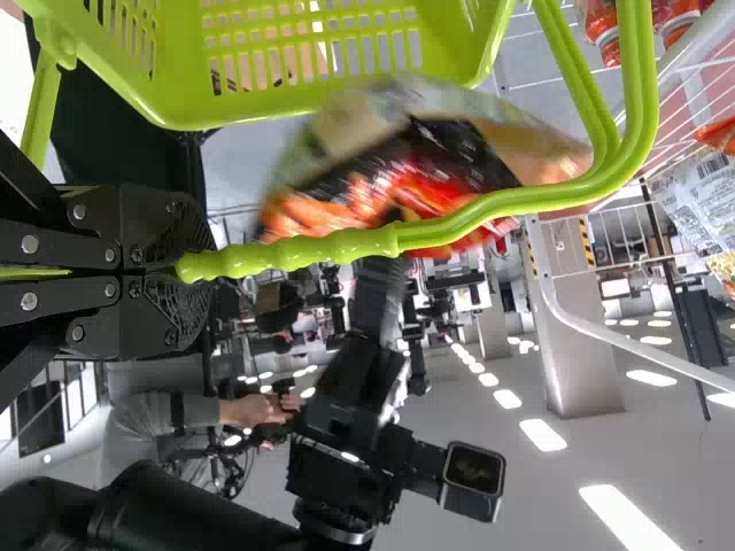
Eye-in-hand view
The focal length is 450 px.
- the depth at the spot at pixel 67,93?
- Around 1.047 m.
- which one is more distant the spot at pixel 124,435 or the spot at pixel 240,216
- The spot at pixel 240,216.
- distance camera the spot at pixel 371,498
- Around 0.362 m.
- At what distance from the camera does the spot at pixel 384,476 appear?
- Around 0.357 m.
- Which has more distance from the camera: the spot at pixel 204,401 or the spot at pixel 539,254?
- The spot at pixel 204,401.
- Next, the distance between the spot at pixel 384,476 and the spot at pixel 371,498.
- Around 0.023 m.
